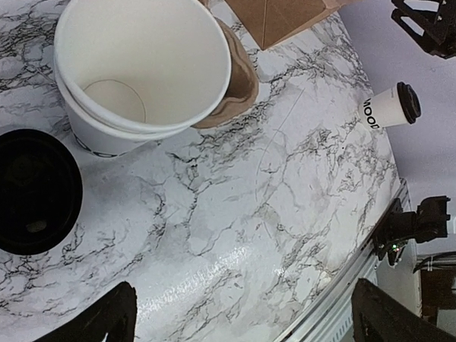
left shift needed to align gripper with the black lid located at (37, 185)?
Yep.

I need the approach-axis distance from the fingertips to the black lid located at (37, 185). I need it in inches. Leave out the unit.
2.7

